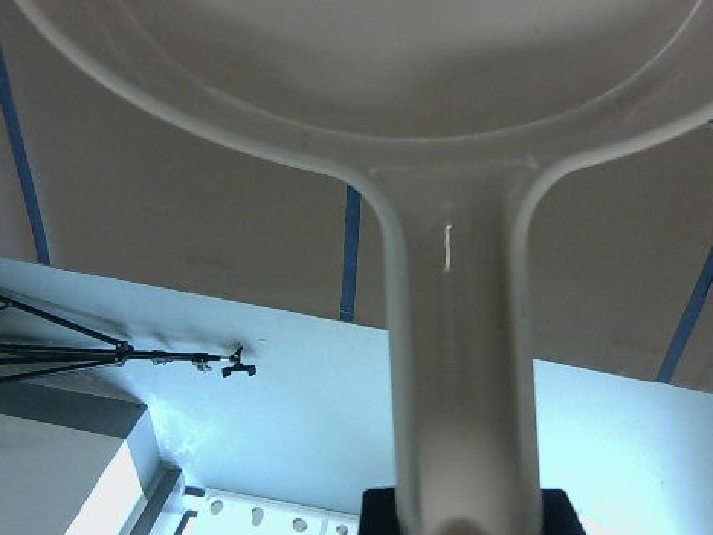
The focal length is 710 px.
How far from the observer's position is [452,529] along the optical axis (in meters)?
0.134

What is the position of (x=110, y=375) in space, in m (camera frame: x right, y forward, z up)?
(-0.597, 1.774, -0.263)

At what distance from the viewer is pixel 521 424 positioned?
0.139 metres

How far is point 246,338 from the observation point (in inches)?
62.68

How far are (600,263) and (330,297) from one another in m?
0.192

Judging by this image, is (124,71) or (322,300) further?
(322,300)

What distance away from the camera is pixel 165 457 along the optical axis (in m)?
1.925

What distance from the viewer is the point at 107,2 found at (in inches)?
7.56

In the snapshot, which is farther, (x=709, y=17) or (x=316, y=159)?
(x=709, y=17)

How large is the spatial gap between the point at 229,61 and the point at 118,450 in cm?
169.9

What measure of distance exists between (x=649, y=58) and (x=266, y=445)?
171.0 cm

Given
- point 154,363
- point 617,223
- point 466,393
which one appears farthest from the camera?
point 154,363

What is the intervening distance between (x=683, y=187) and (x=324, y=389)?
1.294 meters

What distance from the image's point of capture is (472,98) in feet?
0.685

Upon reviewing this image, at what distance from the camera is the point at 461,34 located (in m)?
0.212

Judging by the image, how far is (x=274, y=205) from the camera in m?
0.486

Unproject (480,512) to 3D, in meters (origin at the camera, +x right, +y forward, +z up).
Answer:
(0.024, 0.134, -0.047)

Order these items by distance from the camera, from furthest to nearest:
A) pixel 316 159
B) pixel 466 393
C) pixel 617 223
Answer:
pixel 617 223 > pixel 316 159 > pixel 466 393

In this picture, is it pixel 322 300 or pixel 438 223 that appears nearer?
pixel 438 223

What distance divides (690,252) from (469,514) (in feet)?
1.178

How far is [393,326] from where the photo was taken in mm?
147

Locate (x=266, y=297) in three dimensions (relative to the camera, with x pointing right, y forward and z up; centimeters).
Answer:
(-6.7, 53.3, -2.2)

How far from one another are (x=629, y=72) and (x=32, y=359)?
1811 mm
